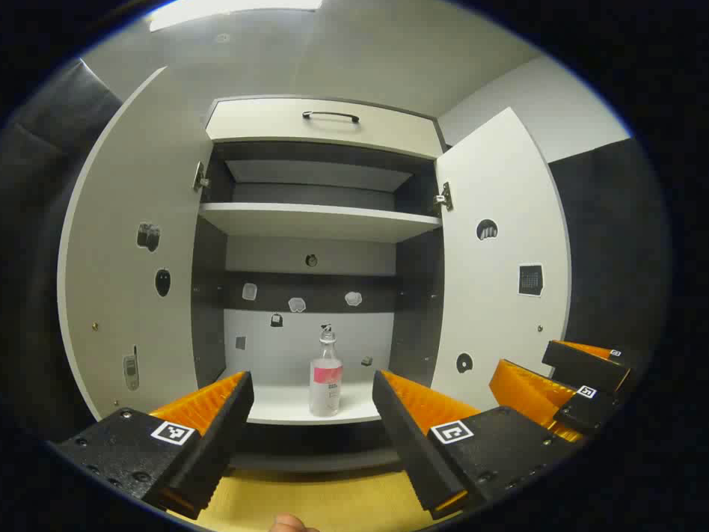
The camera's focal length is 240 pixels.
Along the camera's viewing axis, the surface at x=391, y=432 is 0.098 meters out.
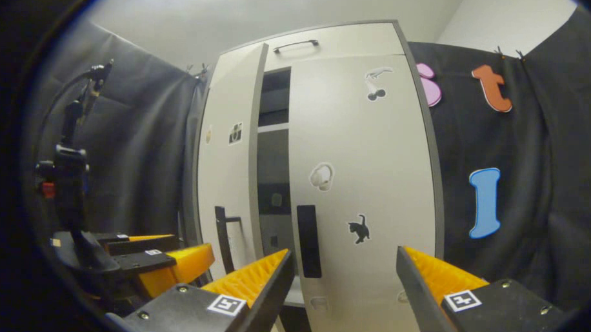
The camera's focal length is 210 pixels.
Along the camera's viewing axis, the surface at x=302, y=51 is 0.439 meters out.
